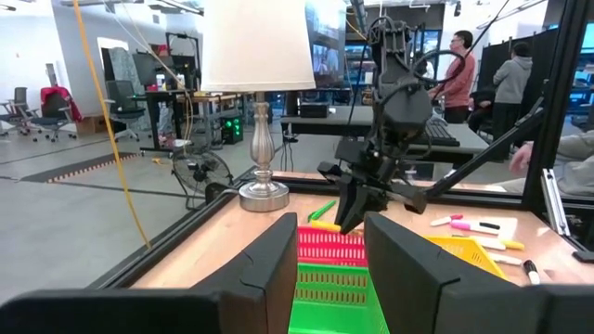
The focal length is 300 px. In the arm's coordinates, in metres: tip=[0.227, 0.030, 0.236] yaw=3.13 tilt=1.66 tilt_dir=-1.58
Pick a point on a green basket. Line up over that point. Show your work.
Green basket: at (337, 307)
Going straight down, the gripper lands: below the image
Error right in the image ≈ 0.040 m
Error up in the image ≈ 0.246 m
Image right, in the arm's axes = (cos(yaw), sin(yaw)) = (cos(3.13), sin(3.13)) = (-1.000, 0.012)
Image up, in the arm's axes = (-sin(yaw), cos(yaw)) = (-0.012, -1.000)
Move = error right × image right + error up × image up = 0.040 × (-1.000, 0.012) + 0.246 × (-0.012, -1.000) = (-0.043, -0.246) m
Target = tip + move = (0.227, 0.030) + (-0.043, -0.246) = (0.184, -0.216) m
Length of the move = √((-0.043)² + (-0.246)²) = 0.250 m
Lined up before moving (within 0.02 m)? 0.250 ≥ 0.02, so no
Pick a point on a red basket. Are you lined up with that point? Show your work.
Red basket: at (327, 247)
Going straight down, the gripper lands: below the image
Error right in the image ≈ 0.037 m
Error up in the image ≈ 0.376 m
Image right, in the arm's axes = (cos(yaw), sin(yaw)) = (cos(3.13), sin(3.13)) = (-1.000, 0.012)
Image up, in the arm's axes = (-sin(yaw), cos(yaw)) = (-0.012, -1.000)
Move = error right × image right + error up × image up = 0.037 × (-1.000, 0.012) + 0.376 × (-0.012, -1.000) = (-0.042, -0.376) m
Target = tip + move = (0.227, 0.030) + (-0.042, -0.376) = (0.185, -0.346) m
Length of the move = √((-0.042)² + (-0.376)²) = 0.378 m
Lined up (within 0.02 m)? 0.378 ≥ 0.02, so no
